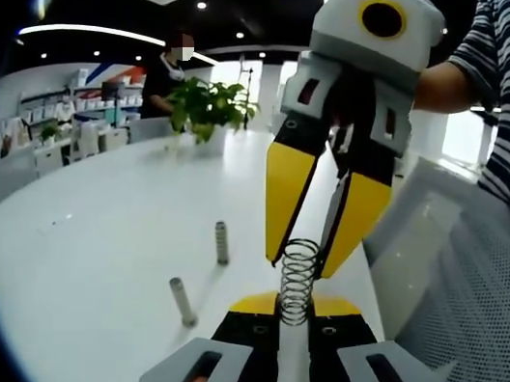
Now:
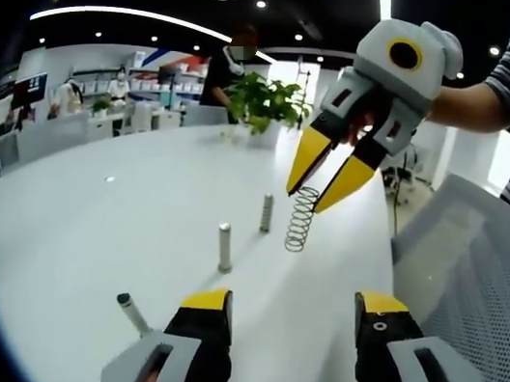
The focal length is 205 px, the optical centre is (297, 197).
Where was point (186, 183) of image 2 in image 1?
[134, 214]
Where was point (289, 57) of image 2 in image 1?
[231, 57]
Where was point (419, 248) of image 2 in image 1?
[394, 245]
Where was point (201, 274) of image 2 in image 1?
[168, 328]
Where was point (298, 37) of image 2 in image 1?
[240, 35]
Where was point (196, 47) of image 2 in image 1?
[138, 57]
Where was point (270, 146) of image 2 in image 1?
[218, 152]
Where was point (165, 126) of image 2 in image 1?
[112, 146]
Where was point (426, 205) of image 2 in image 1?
[394, 200]
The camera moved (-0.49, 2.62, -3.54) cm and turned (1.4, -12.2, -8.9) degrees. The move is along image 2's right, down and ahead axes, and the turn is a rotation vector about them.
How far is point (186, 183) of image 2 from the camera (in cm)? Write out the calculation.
Same point in image 1: (134, 214)
Lens distortion: too large to triangulate
Depth by eye ≈ 38.8 cm
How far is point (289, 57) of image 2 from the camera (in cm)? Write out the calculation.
Same point in image 1: (231, 57)
Lens distortion: too large to triangulate
Depth by eye ≈ 434.7 cm
